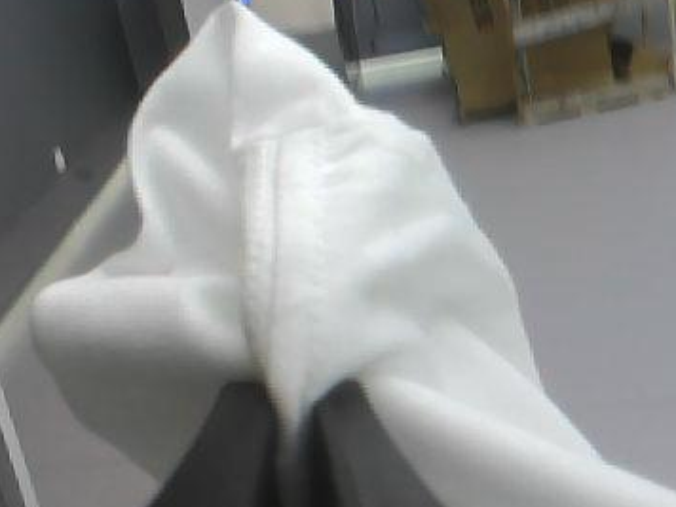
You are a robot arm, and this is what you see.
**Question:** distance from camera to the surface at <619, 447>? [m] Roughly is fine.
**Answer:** 2.2 m

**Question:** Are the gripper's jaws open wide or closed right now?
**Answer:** Closed, pinching the fabric

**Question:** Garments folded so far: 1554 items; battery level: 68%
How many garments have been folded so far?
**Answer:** 1554 items

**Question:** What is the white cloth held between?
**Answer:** The dark gripper fingers

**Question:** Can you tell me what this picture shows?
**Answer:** A dark gripper is holding up a bunched piece of white fabric with a visible seam, above a grey floor with some brown, box-like things in the background.

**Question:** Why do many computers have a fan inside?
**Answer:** The fan moves air over hot parts so they don't overheat.

